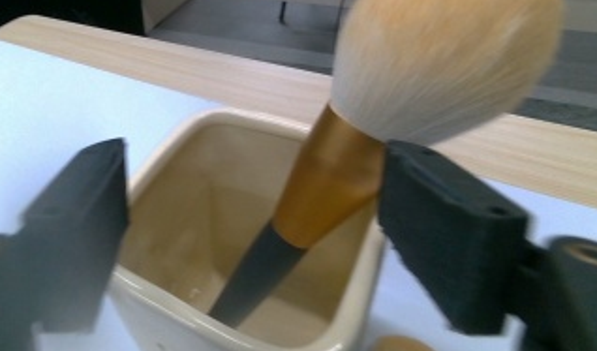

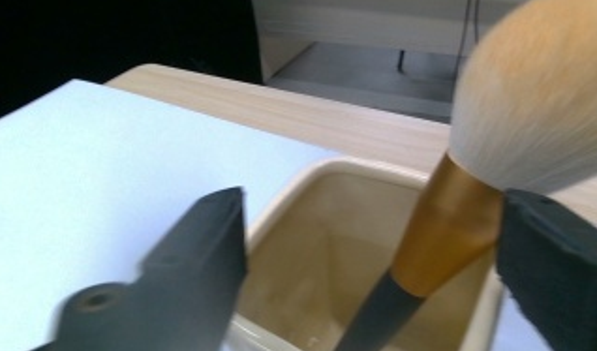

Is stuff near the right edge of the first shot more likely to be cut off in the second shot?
yes
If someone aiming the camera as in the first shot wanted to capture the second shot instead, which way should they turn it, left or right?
left
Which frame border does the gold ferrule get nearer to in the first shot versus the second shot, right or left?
left
